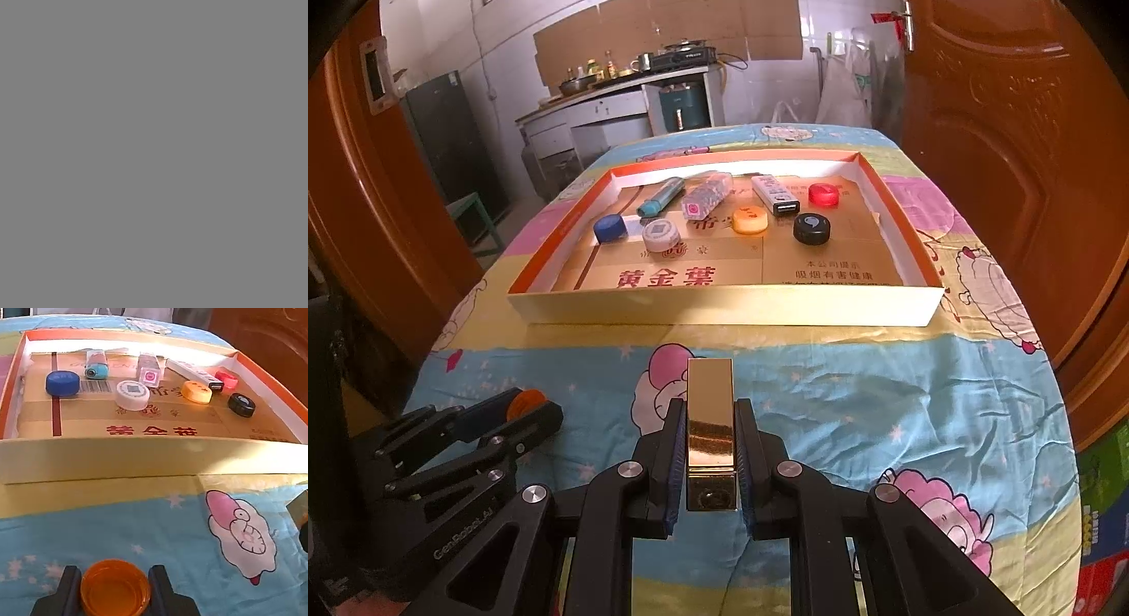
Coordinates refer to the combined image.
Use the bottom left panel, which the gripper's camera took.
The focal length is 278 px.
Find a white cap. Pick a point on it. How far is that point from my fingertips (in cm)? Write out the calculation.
Where the fingertips would meet: at (115, 574), depth ≈ 13.1 cm
White cap: at (132, 394), depth ≈ 21.6 cm
Ahead = object depth - fingertip depth = 21.6 - 13.1 = 8.5 cm
Right of the fingertips ≈ 1.3 cm
Down from the fingertips ≈ -12.3 cm
Total distance = √(ahead² + right² + down²) = √(8.5² + 1.3² + (-12.3)²) = 15.0 cm
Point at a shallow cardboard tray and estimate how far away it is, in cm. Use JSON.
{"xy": [164, 459], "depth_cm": 16.9}
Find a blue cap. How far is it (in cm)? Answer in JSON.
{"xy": [62, 382], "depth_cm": 21.4}
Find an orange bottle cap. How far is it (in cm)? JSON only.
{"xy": [114, 600], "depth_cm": 11.8}
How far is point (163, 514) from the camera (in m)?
0.16
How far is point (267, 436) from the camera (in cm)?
24.1
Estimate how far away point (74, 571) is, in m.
0.11
